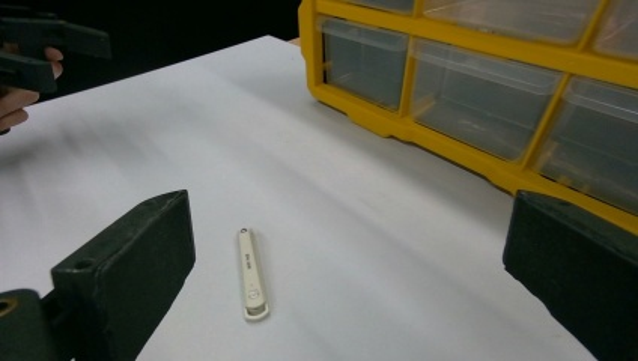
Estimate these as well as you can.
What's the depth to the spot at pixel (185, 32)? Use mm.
1313 millimeters.
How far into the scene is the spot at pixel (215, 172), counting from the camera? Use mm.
319 millimeters.
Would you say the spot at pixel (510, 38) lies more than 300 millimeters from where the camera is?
Nope.
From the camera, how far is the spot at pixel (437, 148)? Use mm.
310 millimeters.
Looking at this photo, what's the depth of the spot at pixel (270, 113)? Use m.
0.404 meters.
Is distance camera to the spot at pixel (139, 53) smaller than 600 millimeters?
Nope.
